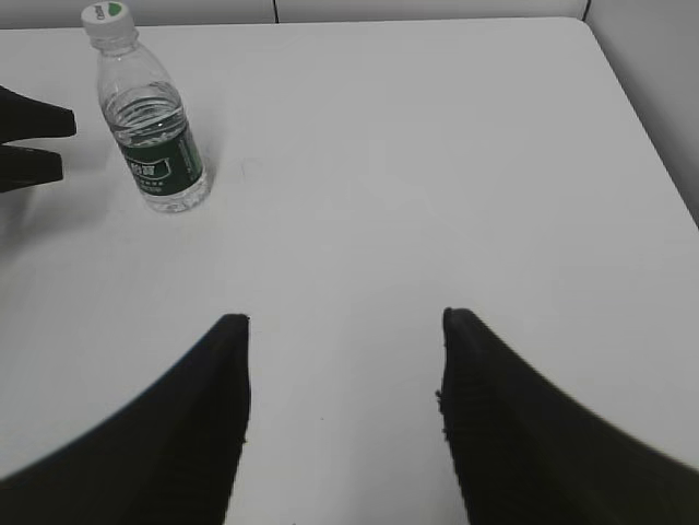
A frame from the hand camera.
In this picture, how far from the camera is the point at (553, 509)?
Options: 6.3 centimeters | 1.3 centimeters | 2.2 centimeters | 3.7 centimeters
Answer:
6.3 centimeters
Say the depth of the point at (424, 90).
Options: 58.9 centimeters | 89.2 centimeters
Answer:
58.9 centimeters
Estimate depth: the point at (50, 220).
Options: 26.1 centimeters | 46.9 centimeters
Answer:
46.9 centimeters
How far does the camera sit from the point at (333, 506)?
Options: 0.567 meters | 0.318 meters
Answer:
0.318 meters
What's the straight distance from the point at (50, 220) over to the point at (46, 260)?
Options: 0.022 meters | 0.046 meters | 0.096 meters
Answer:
0.046 meters
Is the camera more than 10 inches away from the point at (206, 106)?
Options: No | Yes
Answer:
Yes
